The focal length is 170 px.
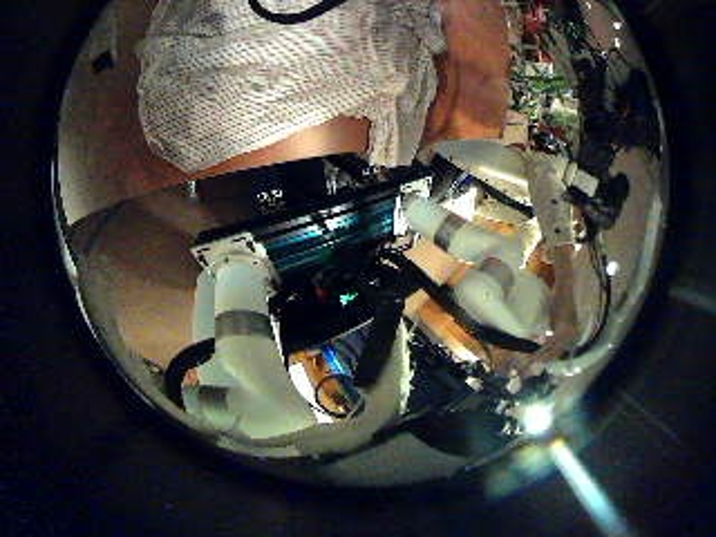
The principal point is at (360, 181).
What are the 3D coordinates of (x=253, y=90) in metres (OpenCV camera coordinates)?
(-0.108, -0.092, 0.140)

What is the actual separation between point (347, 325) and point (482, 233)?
0.329 m

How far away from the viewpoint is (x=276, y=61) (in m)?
0.151

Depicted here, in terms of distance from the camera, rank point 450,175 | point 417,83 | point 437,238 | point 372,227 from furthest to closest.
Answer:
point 450,175
point 372,227
point 437,238
point 417,83

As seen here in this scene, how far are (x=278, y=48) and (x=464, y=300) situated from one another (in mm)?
457

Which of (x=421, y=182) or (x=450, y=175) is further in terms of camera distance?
(x=450, y=175)

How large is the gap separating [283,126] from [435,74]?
11.15 inches

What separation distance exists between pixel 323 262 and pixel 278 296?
139 mm

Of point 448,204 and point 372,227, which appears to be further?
point 448,204

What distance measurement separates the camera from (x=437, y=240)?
1.174ft

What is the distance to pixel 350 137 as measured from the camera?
0.826 feet

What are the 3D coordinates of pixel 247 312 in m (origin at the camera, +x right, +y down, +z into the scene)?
(-0.165, 0.190, 0.174)

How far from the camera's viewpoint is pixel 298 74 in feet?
0.549

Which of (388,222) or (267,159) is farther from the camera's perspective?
(388,222)

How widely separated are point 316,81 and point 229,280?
13.00 inches

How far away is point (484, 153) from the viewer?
0.734 meters

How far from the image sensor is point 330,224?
355mm

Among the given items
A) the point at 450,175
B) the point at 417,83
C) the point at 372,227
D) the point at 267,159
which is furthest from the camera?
the point at 450,175

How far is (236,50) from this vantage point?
0.122 m

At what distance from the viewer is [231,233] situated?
0.250 meters

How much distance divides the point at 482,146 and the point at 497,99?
13.95 inches

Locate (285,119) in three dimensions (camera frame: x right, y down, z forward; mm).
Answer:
(-76, -62, 157)

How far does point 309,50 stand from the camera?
0.540 feet
